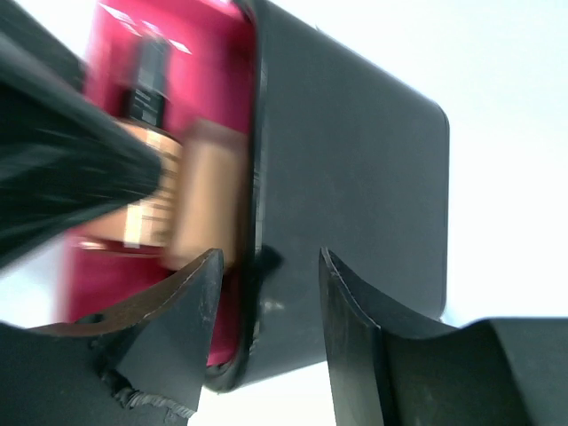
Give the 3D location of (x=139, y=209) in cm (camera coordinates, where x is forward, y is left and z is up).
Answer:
(13.9, 5.8, 0.4)

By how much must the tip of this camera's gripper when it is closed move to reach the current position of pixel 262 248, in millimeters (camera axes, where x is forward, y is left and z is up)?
(2, 3, 3)

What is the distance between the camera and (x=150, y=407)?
0.076 metres

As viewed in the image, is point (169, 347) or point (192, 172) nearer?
point (169, 347)

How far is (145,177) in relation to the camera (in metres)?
0.096

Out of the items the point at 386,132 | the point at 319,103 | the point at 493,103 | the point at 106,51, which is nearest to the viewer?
the point at 106,51

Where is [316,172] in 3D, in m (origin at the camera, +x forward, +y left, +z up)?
(0.173, -0.016, 0.023)

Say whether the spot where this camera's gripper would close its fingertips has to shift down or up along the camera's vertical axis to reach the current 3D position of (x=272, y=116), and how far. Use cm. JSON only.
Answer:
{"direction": "up", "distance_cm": 6.2}

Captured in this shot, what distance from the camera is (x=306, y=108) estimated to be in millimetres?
169

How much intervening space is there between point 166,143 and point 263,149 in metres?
0.041

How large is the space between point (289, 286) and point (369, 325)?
92mm

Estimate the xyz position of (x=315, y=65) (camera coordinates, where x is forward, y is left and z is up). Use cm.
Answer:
(17.4, -1.6, 7.7)

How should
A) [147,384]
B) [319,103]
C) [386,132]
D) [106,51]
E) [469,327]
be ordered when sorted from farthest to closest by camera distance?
[386,132], [319,103], [106,51], [147,384], [469,327]

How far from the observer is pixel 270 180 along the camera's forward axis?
155mm

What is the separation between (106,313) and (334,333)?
0.068 metres

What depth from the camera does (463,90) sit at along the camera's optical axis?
15.64 inches

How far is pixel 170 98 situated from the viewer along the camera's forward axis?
0.160 meters

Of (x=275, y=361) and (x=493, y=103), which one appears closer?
(x=275, y=361)

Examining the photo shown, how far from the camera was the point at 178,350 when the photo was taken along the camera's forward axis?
94mm

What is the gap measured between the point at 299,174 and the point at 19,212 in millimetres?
113

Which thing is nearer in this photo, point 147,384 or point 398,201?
point 147,384

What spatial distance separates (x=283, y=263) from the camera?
159 millimetres

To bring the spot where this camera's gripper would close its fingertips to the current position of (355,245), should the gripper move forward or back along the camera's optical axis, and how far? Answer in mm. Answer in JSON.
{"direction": "forward", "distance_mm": 41}

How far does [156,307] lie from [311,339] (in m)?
0.104

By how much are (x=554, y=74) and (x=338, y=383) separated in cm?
39.1

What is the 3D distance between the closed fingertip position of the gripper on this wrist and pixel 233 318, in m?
0.034

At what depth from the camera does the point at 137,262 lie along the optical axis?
16.3 cm
